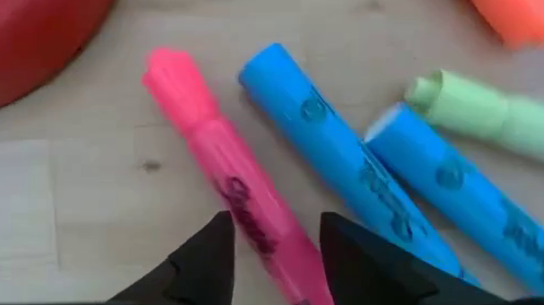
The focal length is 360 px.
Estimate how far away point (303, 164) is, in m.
0.131
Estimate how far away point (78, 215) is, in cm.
12.8
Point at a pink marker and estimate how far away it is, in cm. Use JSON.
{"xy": [233, 197], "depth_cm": 11.1}
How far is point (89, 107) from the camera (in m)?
0.130
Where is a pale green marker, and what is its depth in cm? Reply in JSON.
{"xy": [501, 117], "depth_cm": 11.9}
